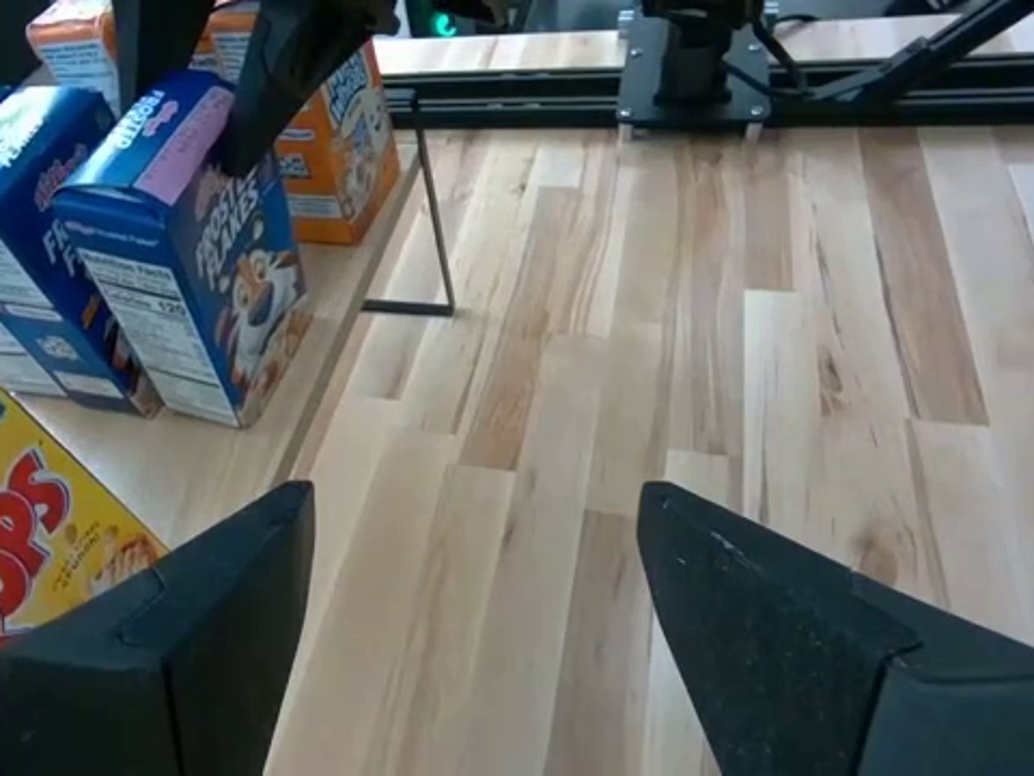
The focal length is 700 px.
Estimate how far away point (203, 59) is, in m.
0.303
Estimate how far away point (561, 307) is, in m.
0.518
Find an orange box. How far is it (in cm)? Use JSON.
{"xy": [339, 154], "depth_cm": 33.3}
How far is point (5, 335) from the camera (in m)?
0.295
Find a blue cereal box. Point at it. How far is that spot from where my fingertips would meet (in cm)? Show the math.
Where the fingertips would meet: at (487, 516), depth ≈ 11.0 cm
Blue cereal box: at (182, 233), depth ≈ 22.0 cm
Ahead = object depth - fingertip depth = 22.0 - 11.0 = 11.0 cm
Right of the fingertips ≈ -8.6 cm
Down from the fingertips ≈ -7.0 cm
Total distance = sqrt(ahead^2 + right^2 + down^2) = sqrt(11.0^2 + (-8.6)^2 + (-7.0)^2) = 15.6 cm
